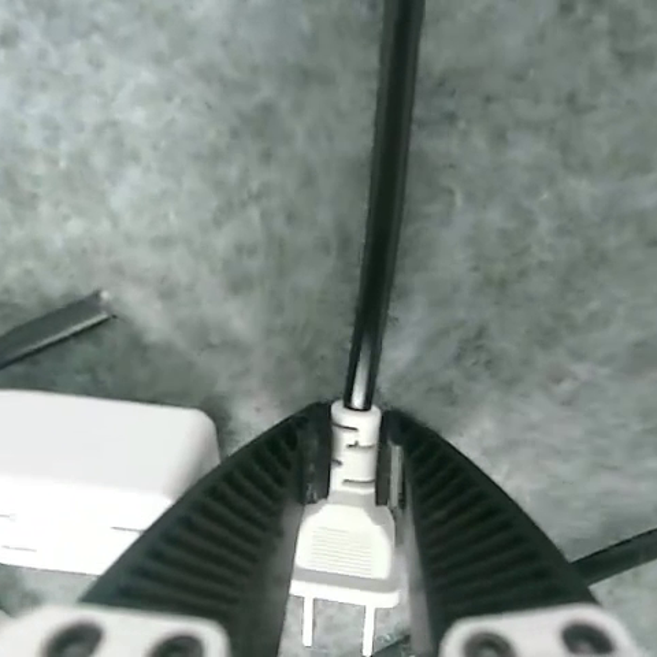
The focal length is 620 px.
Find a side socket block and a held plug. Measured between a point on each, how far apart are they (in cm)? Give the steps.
Side socket block: pixel (67, 474), depth ≈ 9.6 cm
Held plug: pixel (344, 539), depth ≈ 11.6 cm
Gap across the image ≈ 4.5 cm
Depth gap = 11.6 − 9.6 = 2.0 cm
Straight-line distance = √(gap across the image² + depth gap²) = √(4.5² + 2.0²) = 4.9 cm
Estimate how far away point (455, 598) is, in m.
0.083
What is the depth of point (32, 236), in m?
0.106
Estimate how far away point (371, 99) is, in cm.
9.4
